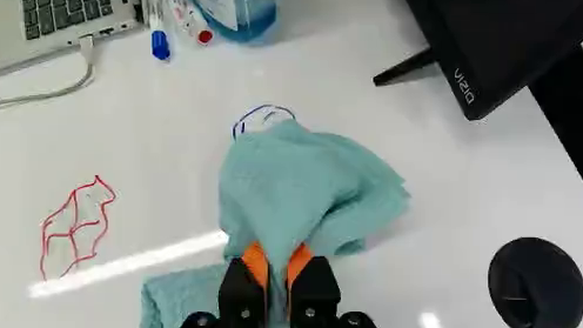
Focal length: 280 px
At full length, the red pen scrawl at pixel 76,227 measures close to 0.099 m.
